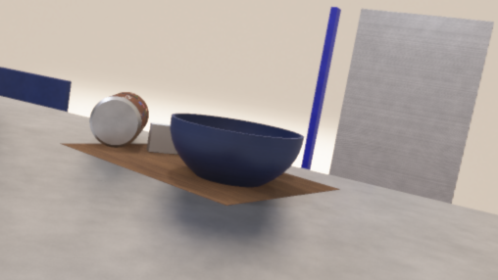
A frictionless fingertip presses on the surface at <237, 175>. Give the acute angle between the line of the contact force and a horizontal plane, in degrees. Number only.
44
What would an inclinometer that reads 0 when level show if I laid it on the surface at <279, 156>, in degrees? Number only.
75
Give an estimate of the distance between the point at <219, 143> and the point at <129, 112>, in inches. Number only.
7
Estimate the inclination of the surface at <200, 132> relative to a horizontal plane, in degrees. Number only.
86
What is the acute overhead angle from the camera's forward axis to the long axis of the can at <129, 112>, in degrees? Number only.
7
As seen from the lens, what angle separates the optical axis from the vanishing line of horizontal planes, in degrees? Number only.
7
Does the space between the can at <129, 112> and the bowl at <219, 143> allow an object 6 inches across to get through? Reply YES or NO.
NO
